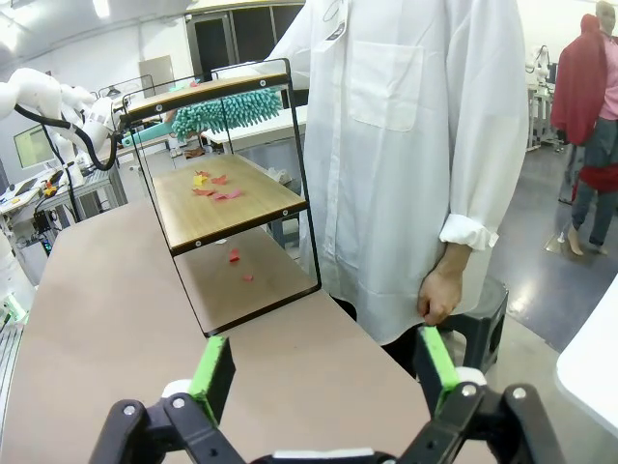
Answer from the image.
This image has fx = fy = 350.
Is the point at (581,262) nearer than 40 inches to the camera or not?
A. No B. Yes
A.
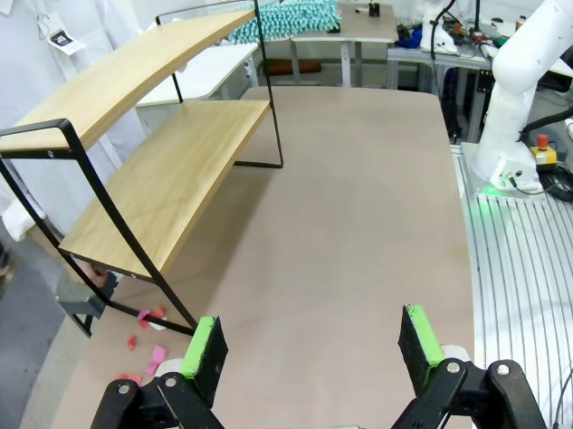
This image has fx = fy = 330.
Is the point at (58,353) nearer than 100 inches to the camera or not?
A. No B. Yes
B.
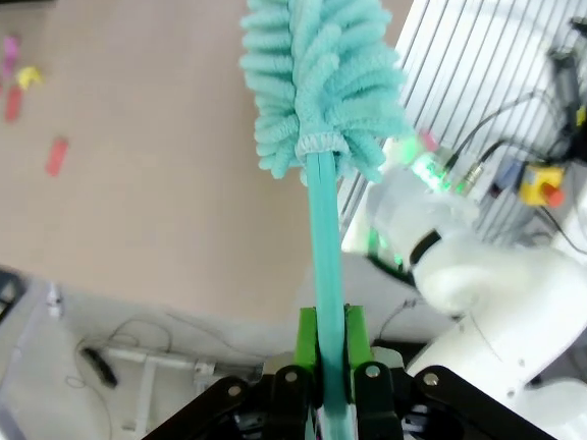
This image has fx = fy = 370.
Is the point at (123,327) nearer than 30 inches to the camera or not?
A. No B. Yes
A.
